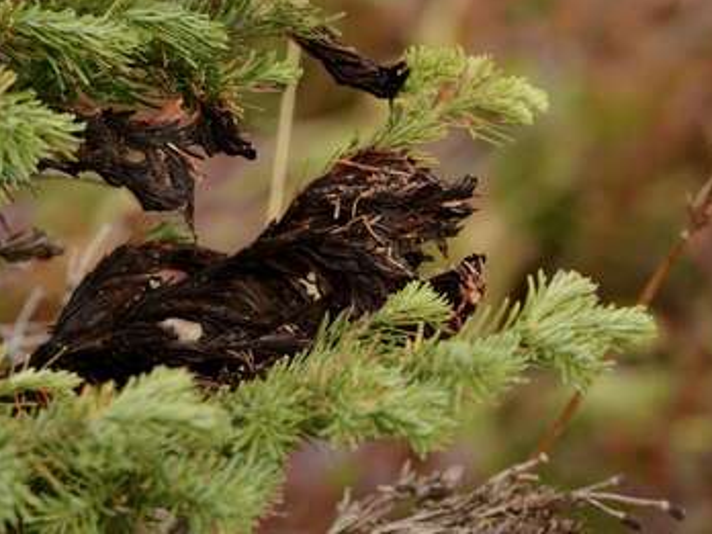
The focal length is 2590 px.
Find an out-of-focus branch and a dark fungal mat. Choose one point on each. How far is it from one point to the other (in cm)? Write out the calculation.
Out-of-focus branch: at (659, 277), depth ~ 117.3 cm
Dark fungal mat: at (269, 277), depth ~ 95.8 cm
Difference in the image plane ~ 17.4 cm
Depth difference = 117.3 - 95.8 = 21.5 cm
Distance = sqrt(difference in the image plane**2 + depth difference**2) = sqrt(17.4**2 + 21.5**2) = 27.7 cm
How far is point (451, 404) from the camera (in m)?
0.876
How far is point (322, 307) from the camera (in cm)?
94.0
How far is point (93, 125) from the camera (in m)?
0.935
